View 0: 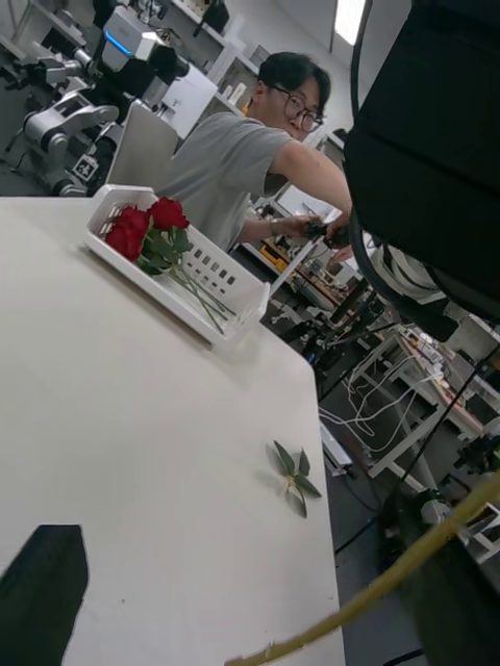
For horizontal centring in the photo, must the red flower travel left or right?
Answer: Right
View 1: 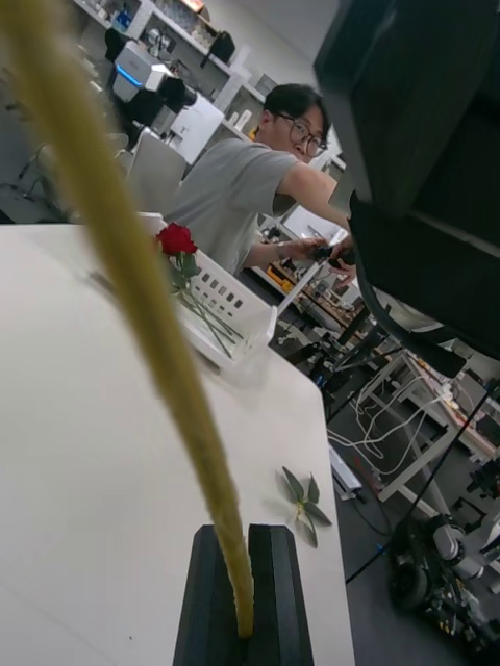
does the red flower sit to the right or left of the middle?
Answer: Left
